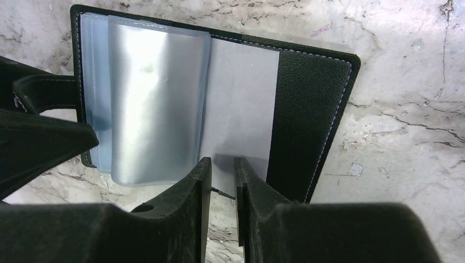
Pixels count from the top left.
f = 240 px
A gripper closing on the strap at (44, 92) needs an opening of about 20mm.
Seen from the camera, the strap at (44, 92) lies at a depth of 132mm.
